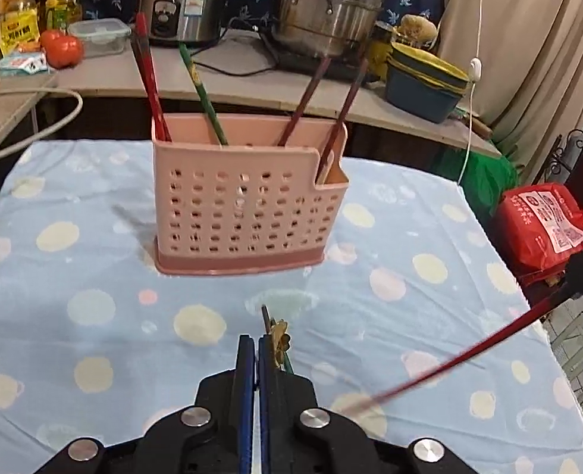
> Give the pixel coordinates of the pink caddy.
244,203
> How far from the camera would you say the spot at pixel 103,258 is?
34.5 cm
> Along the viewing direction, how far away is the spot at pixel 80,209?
38.6 cm
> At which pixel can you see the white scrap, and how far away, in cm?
I don't see any white scrap in this image.
